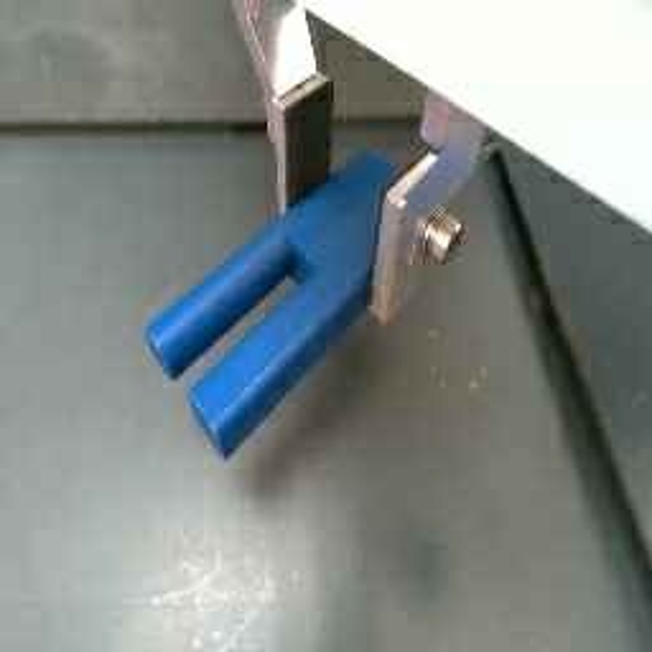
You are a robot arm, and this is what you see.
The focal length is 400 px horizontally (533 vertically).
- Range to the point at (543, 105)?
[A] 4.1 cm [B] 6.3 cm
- [B]
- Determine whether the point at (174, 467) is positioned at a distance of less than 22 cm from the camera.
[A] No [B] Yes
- [B]
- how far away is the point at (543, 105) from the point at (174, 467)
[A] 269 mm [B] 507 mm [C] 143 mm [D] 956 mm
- [C]
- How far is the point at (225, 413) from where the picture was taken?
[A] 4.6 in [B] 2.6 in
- [A]
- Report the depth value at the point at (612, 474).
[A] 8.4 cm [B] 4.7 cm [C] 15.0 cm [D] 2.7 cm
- [C]
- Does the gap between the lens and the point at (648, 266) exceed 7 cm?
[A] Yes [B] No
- [A]
